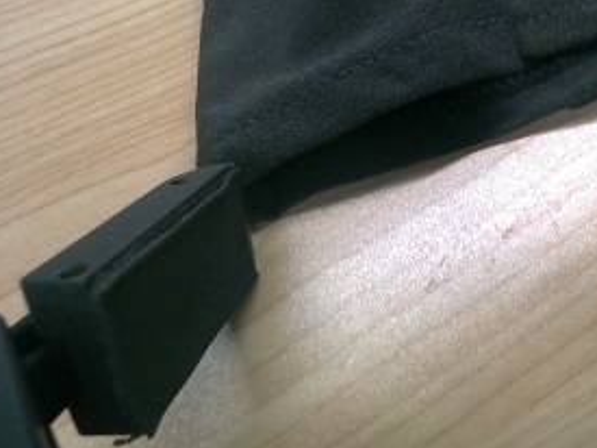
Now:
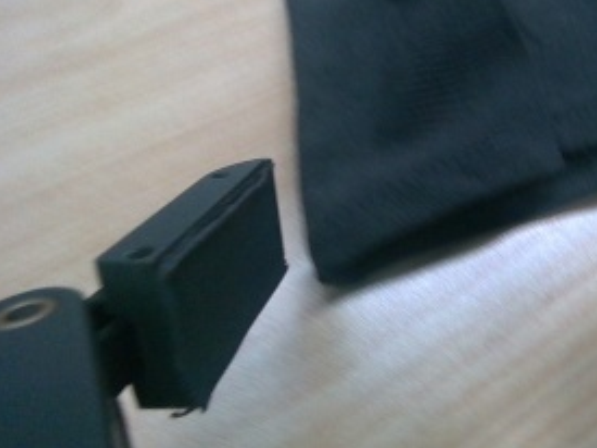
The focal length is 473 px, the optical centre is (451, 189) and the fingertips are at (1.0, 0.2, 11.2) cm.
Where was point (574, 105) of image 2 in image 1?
out of view
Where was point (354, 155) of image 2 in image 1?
[260, 65]
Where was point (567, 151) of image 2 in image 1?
[531, 55]
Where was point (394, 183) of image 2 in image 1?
[298, 91]
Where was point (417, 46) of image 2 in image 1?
out of view
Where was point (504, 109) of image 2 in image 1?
[446, 0]
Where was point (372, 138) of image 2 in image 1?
[285, 45]
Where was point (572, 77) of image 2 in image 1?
out of view
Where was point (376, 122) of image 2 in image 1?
[292, 27]
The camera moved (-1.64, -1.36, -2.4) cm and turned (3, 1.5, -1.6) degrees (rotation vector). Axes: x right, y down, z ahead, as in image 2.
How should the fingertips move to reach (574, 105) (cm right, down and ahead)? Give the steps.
Same point in image 1: out of view, so can't triangulate
Estimated depth ≈ 13.7 cm
Right of the camera = (x − centre x) × depth ÷ focal length = (574 − 451) × 13.7 ÷ 473 = 3.6 cm
Down from the camera = (y − centre y) × depth ÷ focal length = (105 − 189) × 13.7 ÷ 473 = -2.4 cm
Offset = (right, down, depth) − fingertips = (3.6, -2.4, 13.7) − (1.0, 0.2, 11.2) = (2.6, -2.6, 2.5) cm
Would closing now pinch that exact spot? no
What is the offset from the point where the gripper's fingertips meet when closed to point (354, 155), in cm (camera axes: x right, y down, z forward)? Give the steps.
Same point in image 1: (260, 65)
Lens distortion: small
Corrected for the turn = (260, 65) rotated by (-3, -1.5, 1.6) degrees = (251, 85)
Disparity in x = 251 − 354 = -103 px
Pixels from centre = 251 − 451 = -200 px
Depth = (focal length × move right − pixels from centre × move ahead) ÷ disparity = (473 × (-1.64) − (-200) × (-2.4)) ÷ (-103) = (-775.72 − 480) ÷ (-103) = -1255.72 ÷ (-103) = 12.2 cm
Right of the camera = (x − centre x) × depth ÷ focal length = (354 − 451) × 12.2 ÷ 473 = -2.5 cm
Down from the camera = (y − centre y) × depth ÷ focal length = (155 − 189) × 12.2 ÷ 473 = -0.9 cm
Offset = (right, down, depth) − fingertips = (-2.5, -0.9, 12.2) − (1.0, 0.2, 11.2) = (-3.5, -1.1, 1.0) cm
Would closing now pinch that exact spot? maybe
